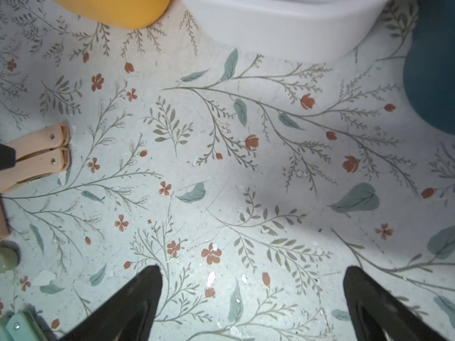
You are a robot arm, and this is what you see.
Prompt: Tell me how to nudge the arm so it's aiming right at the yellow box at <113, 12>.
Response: Left by 119 millimetres, up by 125 millimetres

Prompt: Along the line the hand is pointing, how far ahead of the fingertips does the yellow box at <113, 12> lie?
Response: 137 millimetres

